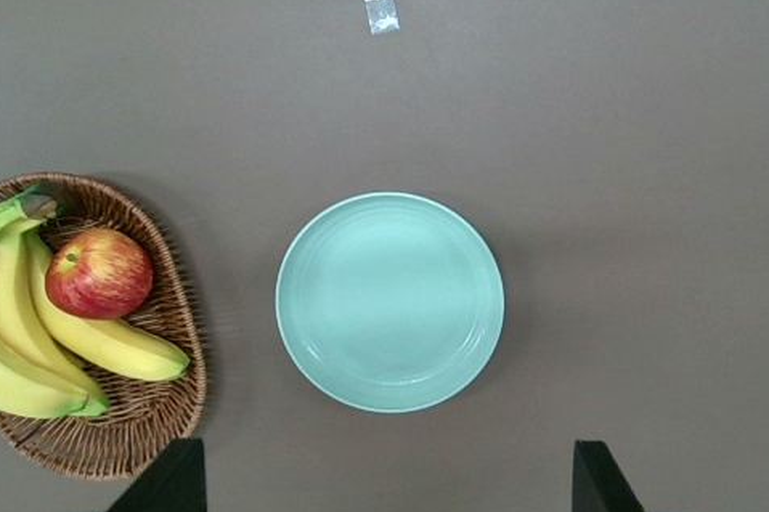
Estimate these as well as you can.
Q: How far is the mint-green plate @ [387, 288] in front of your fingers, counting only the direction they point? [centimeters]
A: 39.1
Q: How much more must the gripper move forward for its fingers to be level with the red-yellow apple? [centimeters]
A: 32.5
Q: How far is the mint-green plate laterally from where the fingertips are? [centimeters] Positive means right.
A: -2.9
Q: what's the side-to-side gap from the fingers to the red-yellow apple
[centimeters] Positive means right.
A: -25.0
